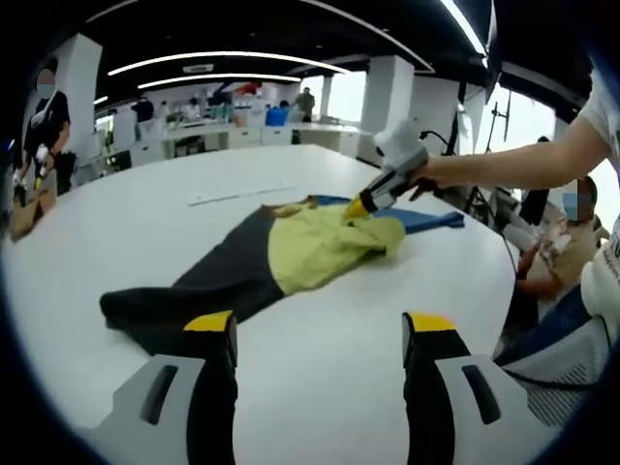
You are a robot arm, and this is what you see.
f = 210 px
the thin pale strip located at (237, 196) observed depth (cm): 47.4
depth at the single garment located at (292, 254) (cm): 30.5
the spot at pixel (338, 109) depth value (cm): 489.2
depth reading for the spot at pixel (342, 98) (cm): 469.7
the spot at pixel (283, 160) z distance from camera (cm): 80.6
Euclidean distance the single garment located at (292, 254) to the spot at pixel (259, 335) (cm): 14.0
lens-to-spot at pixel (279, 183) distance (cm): 56.7
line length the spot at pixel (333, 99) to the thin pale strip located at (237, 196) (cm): 573.3
